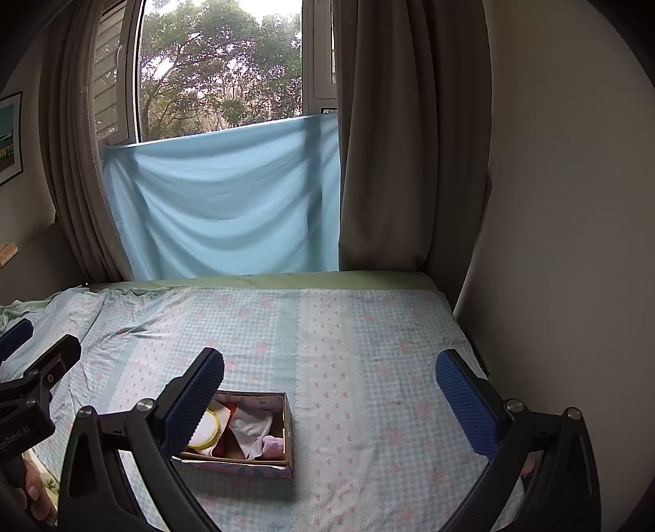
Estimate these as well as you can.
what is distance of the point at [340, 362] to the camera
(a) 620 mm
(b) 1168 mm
(a) 620 mm
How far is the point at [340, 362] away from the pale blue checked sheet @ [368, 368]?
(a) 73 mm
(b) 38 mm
(a) 73 mm
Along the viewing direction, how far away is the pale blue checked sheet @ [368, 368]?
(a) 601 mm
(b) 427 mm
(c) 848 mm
(a) 601 mm
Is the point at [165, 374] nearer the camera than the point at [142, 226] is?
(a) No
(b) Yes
(b) Yes
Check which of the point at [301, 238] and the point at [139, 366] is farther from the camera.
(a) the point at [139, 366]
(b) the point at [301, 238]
(b) the point at [301, 238]
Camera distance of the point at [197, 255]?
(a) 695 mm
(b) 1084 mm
(b) 1084 mm
